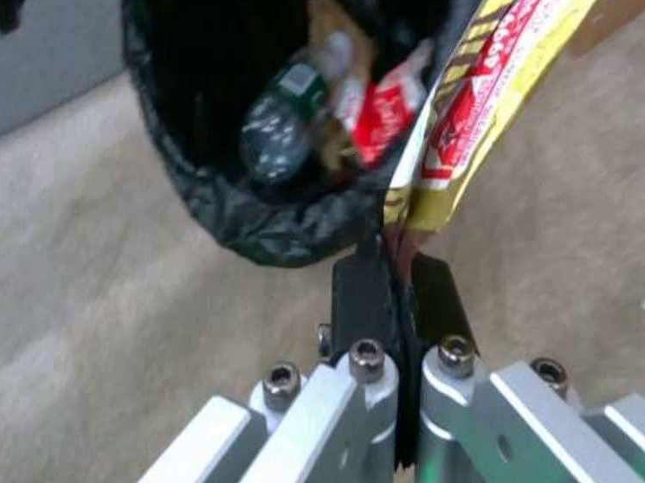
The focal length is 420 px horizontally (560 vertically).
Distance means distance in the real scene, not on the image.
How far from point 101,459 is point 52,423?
78 mm

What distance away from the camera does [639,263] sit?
44.9cm

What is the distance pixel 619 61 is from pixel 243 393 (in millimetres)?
605

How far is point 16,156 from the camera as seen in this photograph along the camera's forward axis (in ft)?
2.31

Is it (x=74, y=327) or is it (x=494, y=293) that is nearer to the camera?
(x=494, y=293)

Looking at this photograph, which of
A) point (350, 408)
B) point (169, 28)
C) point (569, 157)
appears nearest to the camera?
point (350, 408)

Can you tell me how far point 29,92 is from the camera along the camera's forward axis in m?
0.70

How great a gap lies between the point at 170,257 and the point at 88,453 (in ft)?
0.63

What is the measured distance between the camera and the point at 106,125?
27.45 inches

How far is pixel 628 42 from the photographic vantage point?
1.912 ft

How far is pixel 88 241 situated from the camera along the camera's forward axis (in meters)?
0.60

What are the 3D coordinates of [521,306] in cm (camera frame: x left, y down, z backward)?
(-22.1, 5.4, -45.5)

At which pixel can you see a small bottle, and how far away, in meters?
(280,121), 0.380 meters

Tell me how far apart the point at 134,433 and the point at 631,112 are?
2.233 feet

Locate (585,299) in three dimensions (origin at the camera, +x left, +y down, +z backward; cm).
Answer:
(-28.9, 4.8, -44.4)

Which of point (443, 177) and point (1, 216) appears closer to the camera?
point (443, 177)

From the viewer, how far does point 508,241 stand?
19.25 inches

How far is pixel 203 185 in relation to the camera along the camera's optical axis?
300mm

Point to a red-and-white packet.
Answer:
[384, 114]
